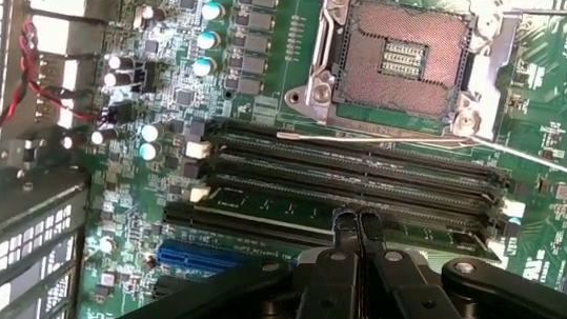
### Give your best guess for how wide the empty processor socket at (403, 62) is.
I'd put it at 2.3 inches.

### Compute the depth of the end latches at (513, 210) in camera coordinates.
Roughly 7.4 inches from the viewpoint.

